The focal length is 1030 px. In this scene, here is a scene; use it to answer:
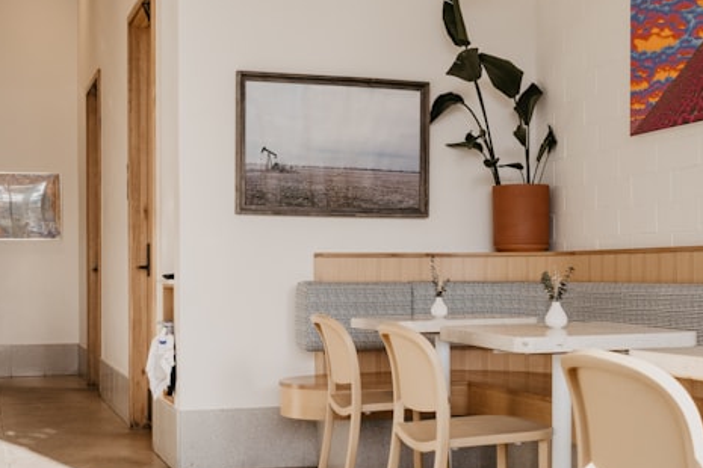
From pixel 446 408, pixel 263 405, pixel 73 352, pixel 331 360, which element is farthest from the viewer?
pixel 73 352

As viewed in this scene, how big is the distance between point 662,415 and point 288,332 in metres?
3.41

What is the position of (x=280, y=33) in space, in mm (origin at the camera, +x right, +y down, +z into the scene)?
(-365, -1027, 5393)

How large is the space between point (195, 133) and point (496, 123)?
170 cm

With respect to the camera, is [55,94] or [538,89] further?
[55,94]

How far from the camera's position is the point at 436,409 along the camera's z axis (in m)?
3.35

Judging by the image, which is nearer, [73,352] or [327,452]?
[327,452]

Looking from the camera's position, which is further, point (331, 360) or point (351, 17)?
point (351, 17)

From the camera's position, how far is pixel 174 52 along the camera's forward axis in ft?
17.5

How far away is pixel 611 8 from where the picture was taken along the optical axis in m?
5.24

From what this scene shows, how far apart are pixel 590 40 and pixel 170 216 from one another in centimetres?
238

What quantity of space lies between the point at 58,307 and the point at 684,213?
697 cm

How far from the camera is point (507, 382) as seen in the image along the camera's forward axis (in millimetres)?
4992

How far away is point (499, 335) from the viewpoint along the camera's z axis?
3.32m

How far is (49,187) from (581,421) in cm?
844

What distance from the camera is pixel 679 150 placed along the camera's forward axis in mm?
4698

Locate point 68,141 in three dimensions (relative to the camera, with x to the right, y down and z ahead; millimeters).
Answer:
(-2740, -894, 10115)

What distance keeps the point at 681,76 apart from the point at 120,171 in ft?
13.2

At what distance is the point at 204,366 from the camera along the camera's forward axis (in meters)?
5.18

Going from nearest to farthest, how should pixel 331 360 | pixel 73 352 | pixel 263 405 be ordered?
pixel 331 360 < pixel 263 405 < pixel 73 352

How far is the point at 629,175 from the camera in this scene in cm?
506

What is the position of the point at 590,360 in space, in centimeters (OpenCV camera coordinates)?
(51, 27, 219)

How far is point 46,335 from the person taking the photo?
32.7ft
